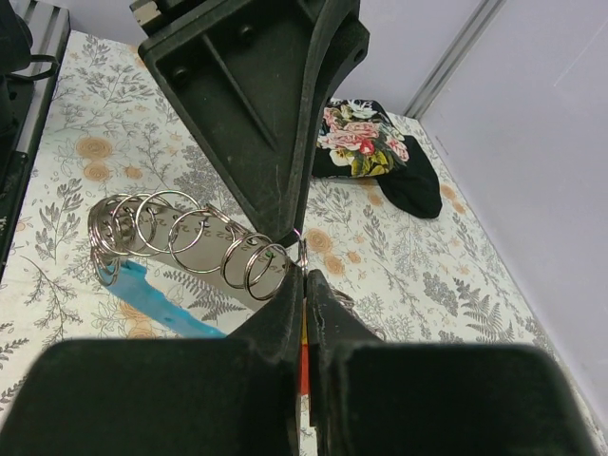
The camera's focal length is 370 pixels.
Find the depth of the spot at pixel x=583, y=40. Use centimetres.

About 58.7 cm.

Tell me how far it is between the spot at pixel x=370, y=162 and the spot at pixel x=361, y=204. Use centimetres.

The distance is about 6.8 cm.

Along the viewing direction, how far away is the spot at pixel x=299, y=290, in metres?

0.118 m from the camera.

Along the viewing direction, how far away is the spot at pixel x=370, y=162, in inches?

It's 23.4 in away.

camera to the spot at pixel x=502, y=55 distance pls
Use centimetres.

Estimated at 71.3 cm.

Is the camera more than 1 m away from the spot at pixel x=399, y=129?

No

